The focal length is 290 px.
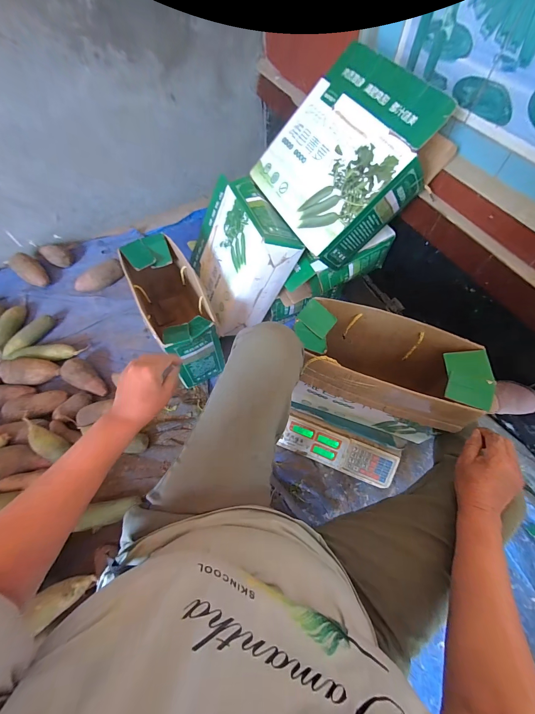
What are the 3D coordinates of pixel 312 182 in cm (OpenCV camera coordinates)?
(10.5, -40.2, 66.5)

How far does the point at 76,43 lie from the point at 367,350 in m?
1.073

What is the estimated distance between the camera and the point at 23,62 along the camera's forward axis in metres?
0.715

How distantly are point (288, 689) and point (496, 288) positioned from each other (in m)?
0.749

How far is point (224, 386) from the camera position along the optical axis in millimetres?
417

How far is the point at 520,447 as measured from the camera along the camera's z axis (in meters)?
0.777

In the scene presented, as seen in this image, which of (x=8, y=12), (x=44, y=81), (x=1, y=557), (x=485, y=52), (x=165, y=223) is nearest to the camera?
(x=1, y=557)

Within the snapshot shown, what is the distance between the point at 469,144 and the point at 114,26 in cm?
92.2

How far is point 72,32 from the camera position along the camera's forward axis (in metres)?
0.718

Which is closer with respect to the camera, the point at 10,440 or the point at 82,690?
the point at 82,690

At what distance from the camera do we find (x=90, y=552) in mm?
663

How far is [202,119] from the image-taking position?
0.997m

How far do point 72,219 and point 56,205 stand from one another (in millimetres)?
65

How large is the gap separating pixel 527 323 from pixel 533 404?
8.27 inches

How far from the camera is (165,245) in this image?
2.650ft

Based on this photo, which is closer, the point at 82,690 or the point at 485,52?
the point at 82,690

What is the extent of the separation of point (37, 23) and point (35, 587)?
44.62 inches

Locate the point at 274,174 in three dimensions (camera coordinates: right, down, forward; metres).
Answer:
(0.017, -0.462, 0.731)

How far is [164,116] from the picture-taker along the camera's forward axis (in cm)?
94.8

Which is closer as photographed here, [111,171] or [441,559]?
[441,559]

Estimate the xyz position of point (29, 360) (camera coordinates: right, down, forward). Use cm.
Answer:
(-69.7, 1.2, 84.7)

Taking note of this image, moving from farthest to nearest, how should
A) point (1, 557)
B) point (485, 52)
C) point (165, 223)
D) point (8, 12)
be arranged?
point (165, 223) → point (8, 12) → point (485, 52) → point (1, 557)

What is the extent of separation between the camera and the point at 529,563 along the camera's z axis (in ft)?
2.211
